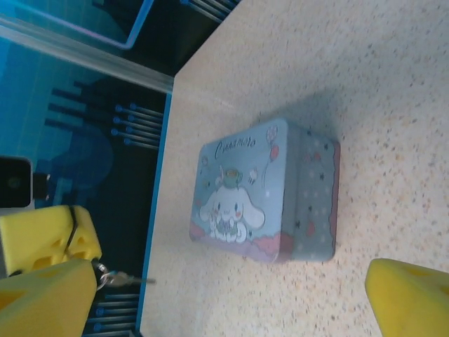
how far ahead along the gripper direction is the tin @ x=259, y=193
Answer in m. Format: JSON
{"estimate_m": 0.149}
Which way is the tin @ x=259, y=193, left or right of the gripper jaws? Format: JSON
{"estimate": "right"}
